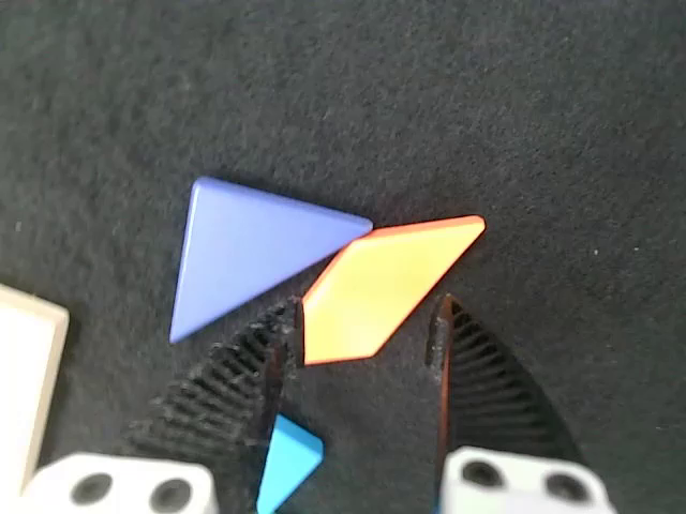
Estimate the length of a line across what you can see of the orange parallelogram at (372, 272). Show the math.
Actual size ≈ 2.8 cm
Edge pixels: (344, 248), (414, 309)
Size in the image = √((414 - 344)² + (309 - 248)²) = 93 px
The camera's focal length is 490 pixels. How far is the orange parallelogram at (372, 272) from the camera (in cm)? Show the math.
Distance from the camera = focal length · actual size / size in the image = 490 · 2.8 / 93 = 14.8 cm
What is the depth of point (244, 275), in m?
0.136
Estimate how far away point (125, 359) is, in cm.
15.0
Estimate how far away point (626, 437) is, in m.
0.166
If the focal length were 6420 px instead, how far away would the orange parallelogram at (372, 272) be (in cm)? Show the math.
Distance from the camera = focal length · actual size / size in the image = 6420 · 2.8 / 93 = 193.3 cm
